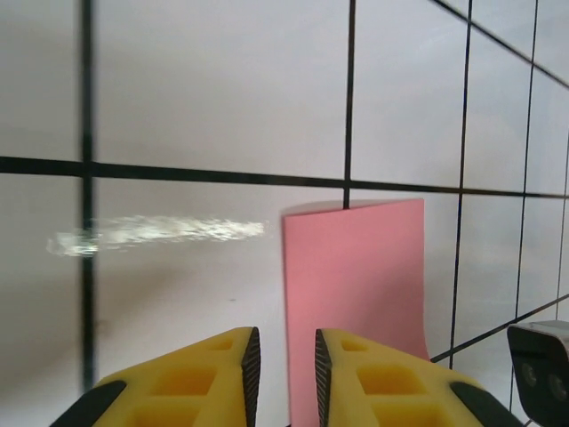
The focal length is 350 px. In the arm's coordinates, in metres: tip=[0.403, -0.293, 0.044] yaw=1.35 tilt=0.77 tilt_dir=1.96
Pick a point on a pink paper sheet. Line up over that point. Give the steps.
Pink paper sheet: pixel (354, 260)
Where the gripper would land: (224, 311)
Error right in the picture: about 0.065 m
Error up in the picture: about 0.011 m
Picture right, in the arm's axes = (cos(yaw), sin(yaw)) = (cos(1.35), sin(1.35)) = (0.219, 0.976)
Picture up, in the arm's axes = (-sin(yaw), cos(yaw)) = (-0.976, 0.219)
Move = error right * picture right + error up * picture up = 0.065 * (0.219, 0.976) + 0.011 * (-0.976, 0.219) = (0.003, 0.066) m
Target = tip + move = (0.403, -0.293) + (0.003, 0.066) = (0.406, -0.227) m
Length of the move = sqrt(0.003^2 + 0.066^2) = 0.066 m
Already lined up (within 0.02 m)? 0.066 >= 0.02, so no
